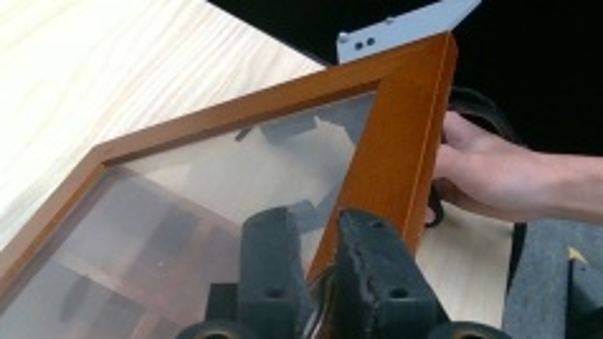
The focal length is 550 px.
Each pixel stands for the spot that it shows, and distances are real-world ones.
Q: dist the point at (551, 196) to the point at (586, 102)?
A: 31 centimeters
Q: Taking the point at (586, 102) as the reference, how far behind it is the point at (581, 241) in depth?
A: 111 centimeters
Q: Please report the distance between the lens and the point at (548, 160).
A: 38 centimeters
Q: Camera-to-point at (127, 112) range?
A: 41 centimeters
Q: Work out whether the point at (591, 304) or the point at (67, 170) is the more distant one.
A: the point at (591, 304)
